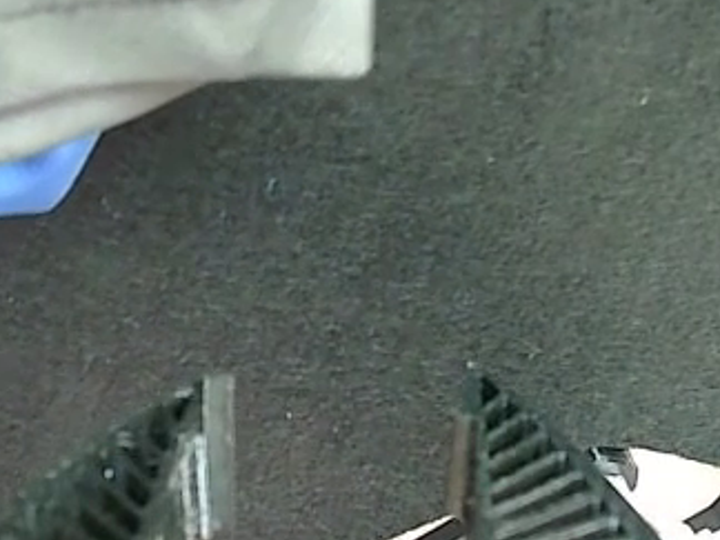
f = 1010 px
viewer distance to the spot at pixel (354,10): 11 centimetres.
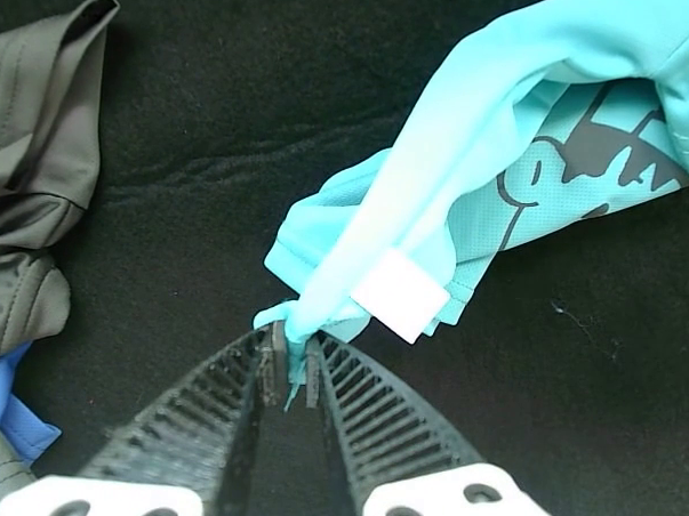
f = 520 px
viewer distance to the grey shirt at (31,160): 20 centimetres.
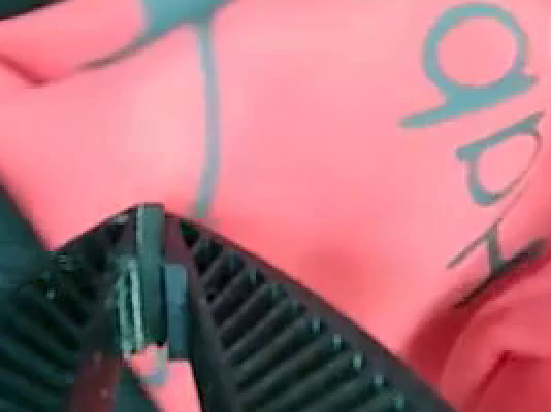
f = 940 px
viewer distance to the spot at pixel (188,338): 12 centimetres.
